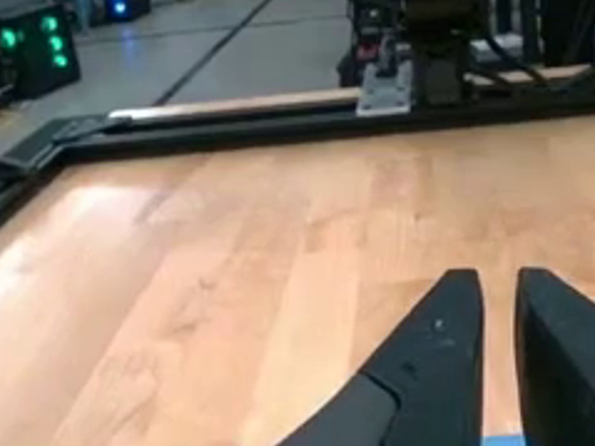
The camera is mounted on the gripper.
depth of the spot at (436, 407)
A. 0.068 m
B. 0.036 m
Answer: A.
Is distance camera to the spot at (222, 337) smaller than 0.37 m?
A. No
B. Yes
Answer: A.
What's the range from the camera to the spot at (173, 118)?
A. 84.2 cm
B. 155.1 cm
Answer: A.
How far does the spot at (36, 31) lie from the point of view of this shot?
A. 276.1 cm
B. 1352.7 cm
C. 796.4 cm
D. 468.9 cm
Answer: D.
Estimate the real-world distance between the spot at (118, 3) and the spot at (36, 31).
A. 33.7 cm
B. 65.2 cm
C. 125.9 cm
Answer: C.
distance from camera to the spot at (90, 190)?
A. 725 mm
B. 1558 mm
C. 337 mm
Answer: A.
